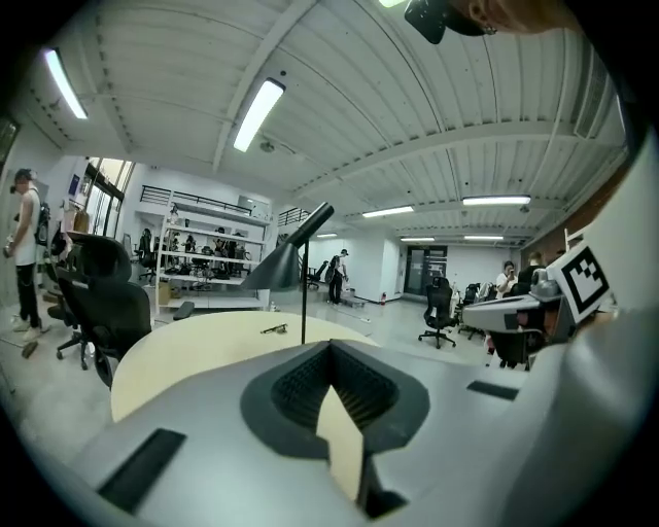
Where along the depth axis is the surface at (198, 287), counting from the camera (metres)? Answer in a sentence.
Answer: Its depth is about 2.7 metres.
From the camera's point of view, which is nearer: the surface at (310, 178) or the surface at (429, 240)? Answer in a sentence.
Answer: The surface at (310, 178) is nearer.
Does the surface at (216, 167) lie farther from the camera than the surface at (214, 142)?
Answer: yes
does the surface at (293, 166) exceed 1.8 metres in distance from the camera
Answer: yes
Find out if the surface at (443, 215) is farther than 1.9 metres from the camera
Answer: yes
